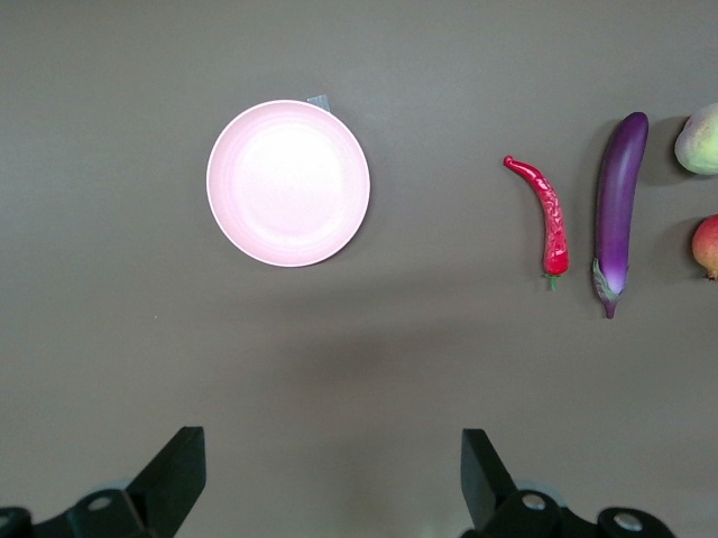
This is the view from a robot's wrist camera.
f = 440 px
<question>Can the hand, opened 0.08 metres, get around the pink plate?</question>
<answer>No</answer>
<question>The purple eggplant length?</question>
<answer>0.228 metres</answer>
